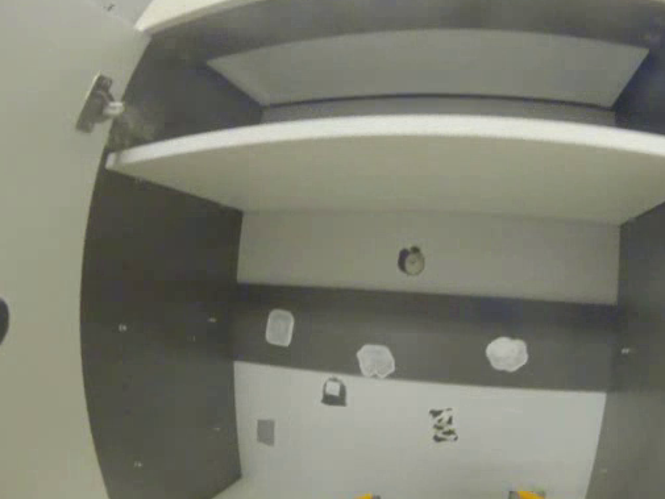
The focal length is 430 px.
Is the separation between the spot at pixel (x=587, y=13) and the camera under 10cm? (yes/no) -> no
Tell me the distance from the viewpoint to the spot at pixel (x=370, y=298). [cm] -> About 51.2cm.
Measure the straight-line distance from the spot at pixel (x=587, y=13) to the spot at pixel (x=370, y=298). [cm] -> About 42.3cm.
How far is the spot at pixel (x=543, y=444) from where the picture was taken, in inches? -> Close to 16.0in.
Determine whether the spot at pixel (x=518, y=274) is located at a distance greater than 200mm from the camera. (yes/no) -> yes
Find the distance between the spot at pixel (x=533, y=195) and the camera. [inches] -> Its depth is about 14.2in.
